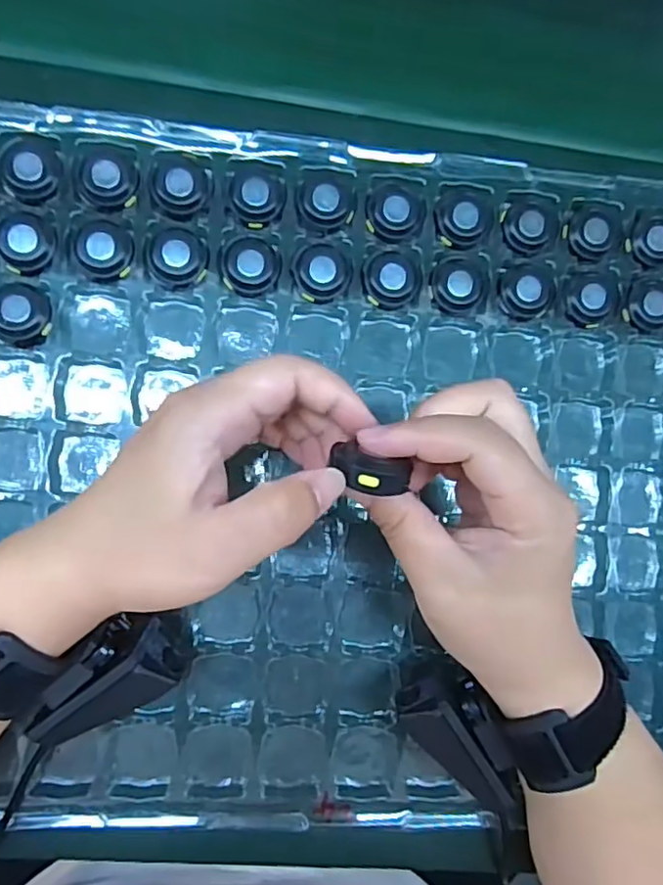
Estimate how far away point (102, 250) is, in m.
0.306
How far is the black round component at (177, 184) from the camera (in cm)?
31.6
